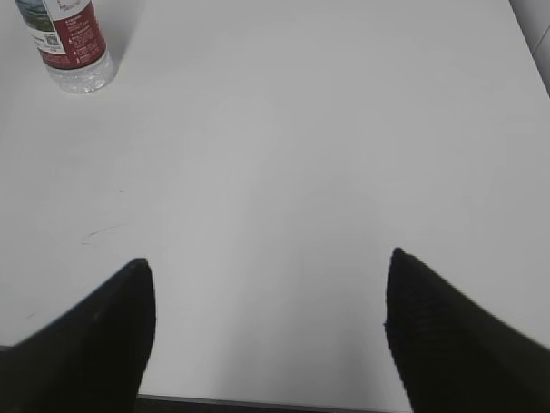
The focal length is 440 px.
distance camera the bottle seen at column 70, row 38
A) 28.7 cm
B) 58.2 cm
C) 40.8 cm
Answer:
C
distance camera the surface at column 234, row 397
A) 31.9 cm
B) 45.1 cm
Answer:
A
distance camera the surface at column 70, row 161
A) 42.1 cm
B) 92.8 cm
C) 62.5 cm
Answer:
A
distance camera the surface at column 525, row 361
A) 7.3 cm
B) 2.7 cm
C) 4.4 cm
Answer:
A
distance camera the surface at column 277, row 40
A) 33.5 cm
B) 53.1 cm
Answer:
B
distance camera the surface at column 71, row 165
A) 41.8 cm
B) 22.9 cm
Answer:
A
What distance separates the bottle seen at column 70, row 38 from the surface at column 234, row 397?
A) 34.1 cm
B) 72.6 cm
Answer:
A
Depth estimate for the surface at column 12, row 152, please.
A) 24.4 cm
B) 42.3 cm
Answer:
B
